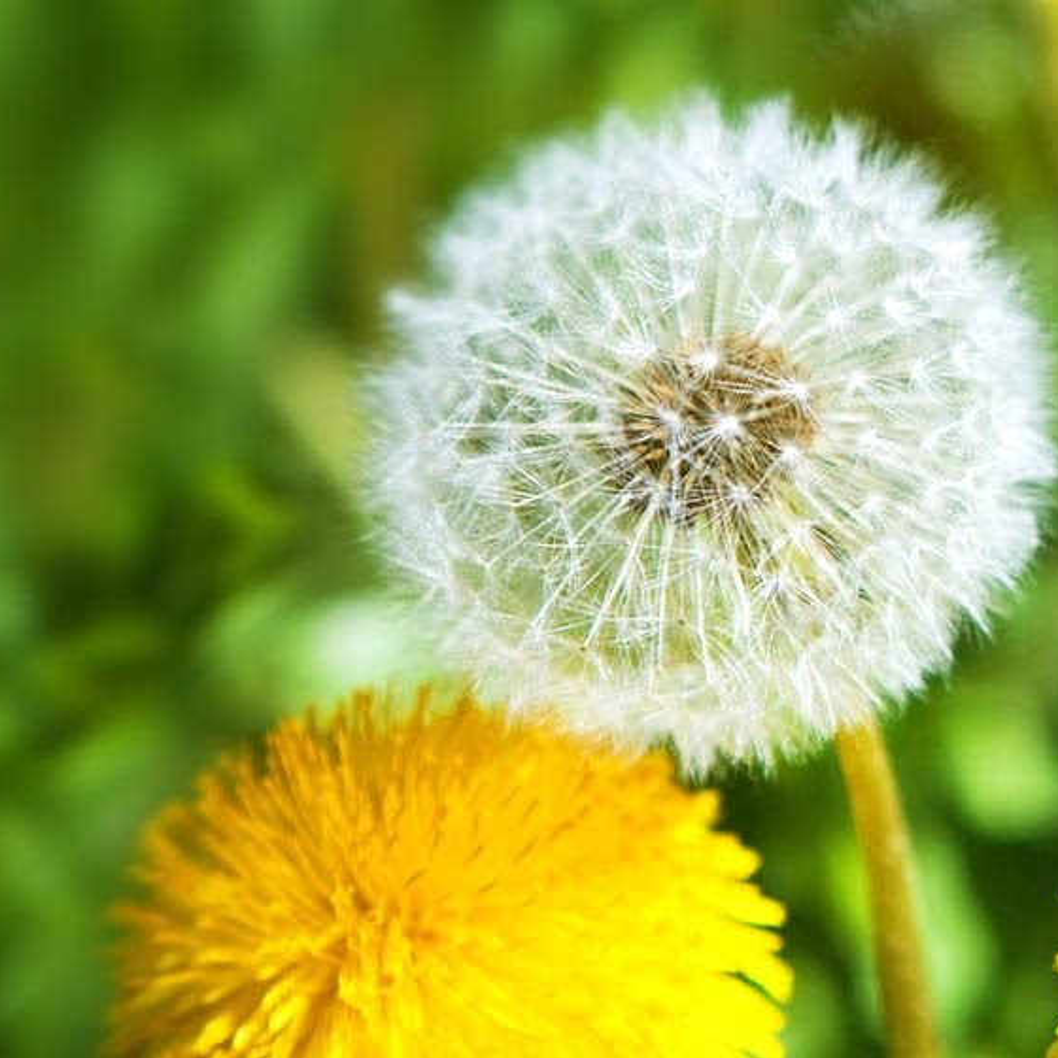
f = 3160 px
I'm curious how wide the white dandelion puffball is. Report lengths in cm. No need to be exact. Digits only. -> 4
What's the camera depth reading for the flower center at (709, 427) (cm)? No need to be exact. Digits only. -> 20
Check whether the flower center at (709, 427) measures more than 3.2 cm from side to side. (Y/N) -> N
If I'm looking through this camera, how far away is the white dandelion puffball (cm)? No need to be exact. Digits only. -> 20
